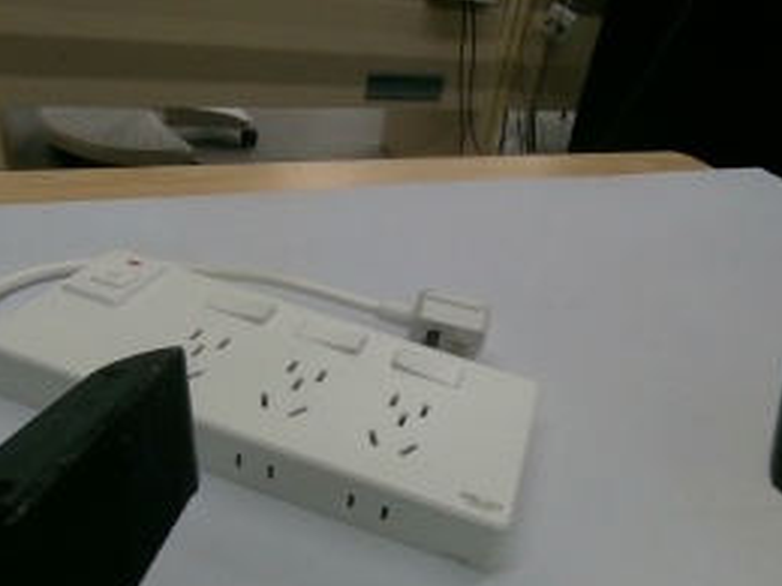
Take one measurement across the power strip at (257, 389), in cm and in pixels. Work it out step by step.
Physical size ~ 21.1 cm
Edges: (22, 309), (520, 479)
Size in pixels = sqrt((520 - 22)**2 + (479 - 309)**2) = 526 px
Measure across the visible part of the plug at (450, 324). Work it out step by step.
Physical size ~ 3.5 cm
Edges: (412, 315), (485, 333)
Size in pixels = sqrt((485 - 412)**2 + (333 - 315)**2) = 75 px
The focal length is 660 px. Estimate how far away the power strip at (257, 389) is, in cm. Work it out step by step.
Depth = focal length * physical size / size in pixels = 660 * 21.1 / 526 = 26.5 cm
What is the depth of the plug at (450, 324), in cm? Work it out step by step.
Depth = focal length * physical size / size in pixels = 660 * 3.5 / 75 = 30.8 cm
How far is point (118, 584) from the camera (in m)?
0.078
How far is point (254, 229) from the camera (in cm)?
40.4
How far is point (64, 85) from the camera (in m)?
1.316
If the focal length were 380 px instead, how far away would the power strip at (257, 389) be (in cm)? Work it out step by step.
Depth = focal length * physical size / size in pixels = 380 * 21.1 / 526 = 15.2 cm
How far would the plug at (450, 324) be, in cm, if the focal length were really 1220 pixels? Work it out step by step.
Depth = focal length * physical size / size in pixels = 1220 * 3.5 / 75 = 56.9 cm
